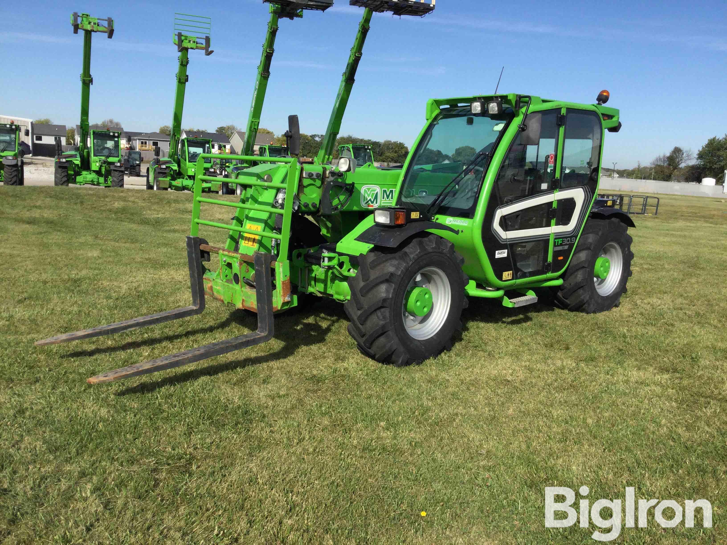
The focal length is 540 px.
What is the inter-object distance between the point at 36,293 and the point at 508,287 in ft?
18.2

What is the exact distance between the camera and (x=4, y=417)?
3617 mm

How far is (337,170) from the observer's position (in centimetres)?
548

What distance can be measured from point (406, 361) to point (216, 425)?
69.0 inches

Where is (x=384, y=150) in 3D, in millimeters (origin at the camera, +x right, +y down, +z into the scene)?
(1280, -7510, 33281)

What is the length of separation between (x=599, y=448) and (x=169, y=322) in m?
4.27

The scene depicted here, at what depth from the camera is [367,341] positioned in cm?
462

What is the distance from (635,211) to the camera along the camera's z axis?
2538cm

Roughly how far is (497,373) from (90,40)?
19.1 metres

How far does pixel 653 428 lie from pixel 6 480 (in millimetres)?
4118

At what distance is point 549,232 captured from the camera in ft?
19.5

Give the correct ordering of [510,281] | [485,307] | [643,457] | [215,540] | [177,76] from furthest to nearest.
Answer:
[177,76]
[485,307]
[510,281]
[643,457]
[215,540]

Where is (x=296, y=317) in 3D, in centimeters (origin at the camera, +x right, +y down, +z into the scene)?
(-76, 51, 617)

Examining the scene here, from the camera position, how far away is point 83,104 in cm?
1956

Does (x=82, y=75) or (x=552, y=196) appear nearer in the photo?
(x=552, y=196)

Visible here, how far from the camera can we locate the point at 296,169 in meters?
4.47

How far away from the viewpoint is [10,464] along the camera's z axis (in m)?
3.11

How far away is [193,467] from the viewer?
3.20m

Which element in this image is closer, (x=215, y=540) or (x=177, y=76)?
(x=215, y=540)

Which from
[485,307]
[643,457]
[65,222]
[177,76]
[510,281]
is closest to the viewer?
[643,457]

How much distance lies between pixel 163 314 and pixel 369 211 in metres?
2.41

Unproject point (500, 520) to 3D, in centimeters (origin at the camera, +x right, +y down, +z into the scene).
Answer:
(73, 132, 289)

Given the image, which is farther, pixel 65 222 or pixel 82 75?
pixel 82 75
